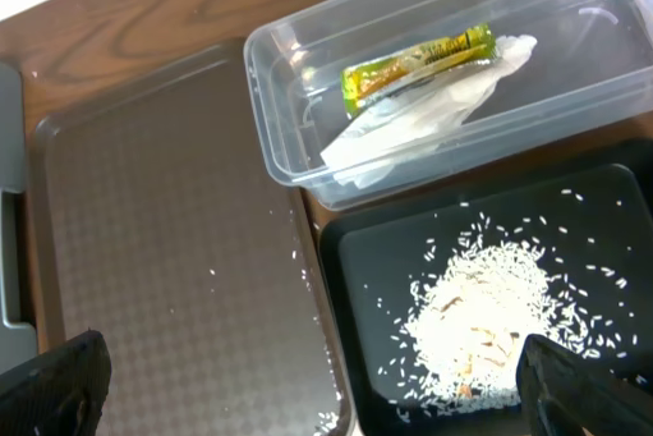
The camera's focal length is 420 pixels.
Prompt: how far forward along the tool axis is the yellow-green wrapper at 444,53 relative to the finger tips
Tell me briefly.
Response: Estimated 0.310 m.

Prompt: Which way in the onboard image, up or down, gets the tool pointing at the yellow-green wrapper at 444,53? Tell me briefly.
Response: Up in the wrist-cam view.

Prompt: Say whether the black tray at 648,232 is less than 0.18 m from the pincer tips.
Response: No.

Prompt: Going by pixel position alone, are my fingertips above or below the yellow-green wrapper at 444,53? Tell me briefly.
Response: The fingertips appear below the yellow-green wrapper at 444,53 in the 2D image.

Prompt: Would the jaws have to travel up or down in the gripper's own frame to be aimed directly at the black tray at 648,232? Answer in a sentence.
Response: Go down.

